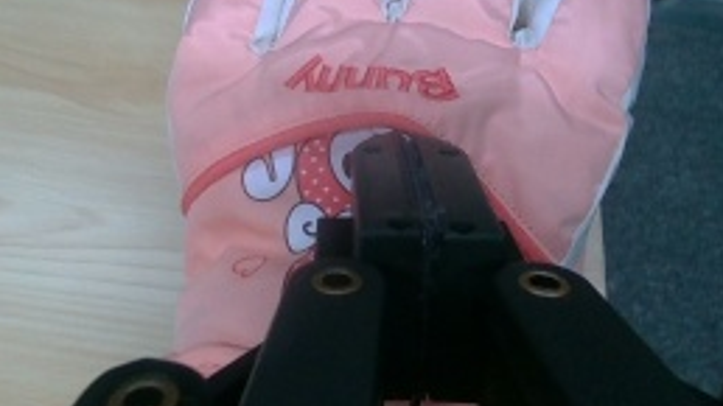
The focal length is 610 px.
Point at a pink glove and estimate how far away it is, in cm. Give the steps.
Pixel: (368, 26)
Opposite edges: (173, 125), (626, 110)
Size in the image = √((626 - 173)² + (125 - 110)²) = 453 px
Actual size ≈ 10.8 cm
Distance from the camera = focal length × actual size / size in the image = 610 × 10.8 / 453 = 14.5 cm
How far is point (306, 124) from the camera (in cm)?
13.4
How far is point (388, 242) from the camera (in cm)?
8.0
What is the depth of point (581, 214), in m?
0.126
